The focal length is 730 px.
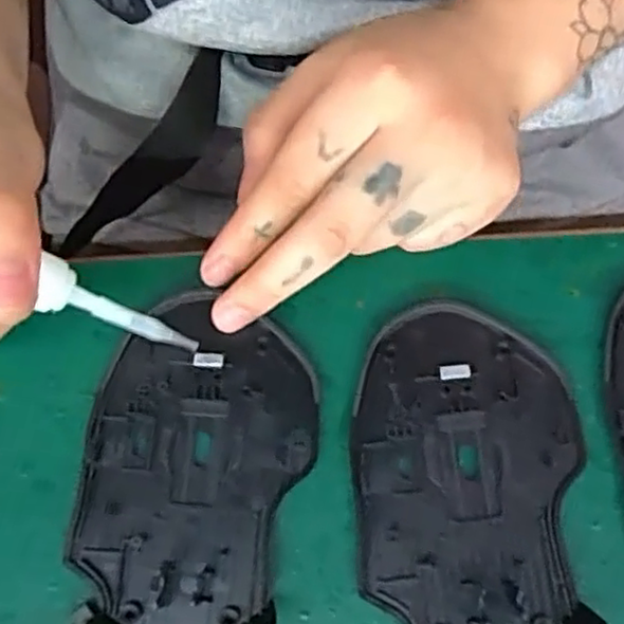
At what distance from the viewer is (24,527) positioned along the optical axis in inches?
9.37

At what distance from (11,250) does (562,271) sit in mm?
184

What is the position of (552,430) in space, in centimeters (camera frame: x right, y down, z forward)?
(8.0, 4.0, 24.4)

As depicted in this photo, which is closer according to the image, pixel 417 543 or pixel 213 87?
pixel 417 543

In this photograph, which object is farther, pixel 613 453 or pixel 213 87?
pixel 213 87

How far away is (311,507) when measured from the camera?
236mm

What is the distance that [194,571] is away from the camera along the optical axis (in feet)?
0.760

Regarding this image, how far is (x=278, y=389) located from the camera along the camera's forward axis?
248mm

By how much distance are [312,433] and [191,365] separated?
47mm

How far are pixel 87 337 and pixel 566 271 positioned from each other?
0.562 feet

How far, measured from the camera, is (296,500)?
23.7cm

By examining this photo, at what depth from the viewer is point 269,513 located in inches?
9.33

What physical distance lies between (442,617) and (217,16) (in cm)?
23.5

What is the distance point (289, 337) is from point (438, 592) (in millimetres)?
95

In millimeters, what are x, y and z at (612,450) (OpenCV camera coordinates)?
(99, 46, 241)

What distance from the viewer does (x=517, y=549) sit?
232 millimetres

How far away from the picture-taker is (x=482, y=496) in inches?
9.34

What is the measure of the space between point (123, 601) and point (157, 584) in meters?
0.011

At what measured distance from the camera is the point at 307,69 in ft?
0.824

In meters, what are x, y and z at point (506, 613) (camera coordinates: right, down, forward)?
(0.060, 0.093, 0.226)
